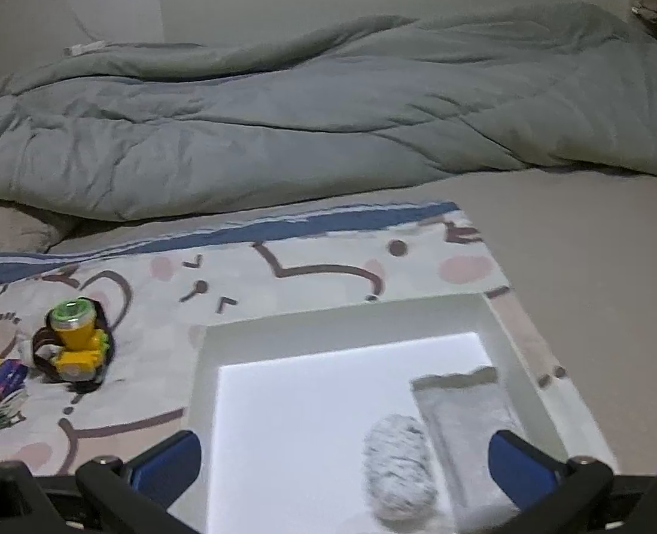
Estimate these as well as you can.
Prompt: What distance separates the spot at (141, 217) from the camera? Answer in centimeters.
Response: Approx. 73.6 centimeters.

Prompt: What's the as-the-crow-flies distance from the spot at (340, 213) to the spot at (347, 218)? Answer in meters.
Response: Approx. 0.025 meters.

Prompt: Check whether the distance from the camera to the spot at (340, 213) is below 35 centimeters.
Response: No.

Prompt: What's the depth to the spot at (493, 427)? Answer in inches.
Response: Approx. 12.4 inches.

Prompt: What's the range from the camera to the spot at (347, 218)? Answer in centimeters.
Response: Approx. 63.6 centimeters.

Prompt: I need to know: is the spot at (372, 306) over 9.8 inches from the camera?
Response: Yes.

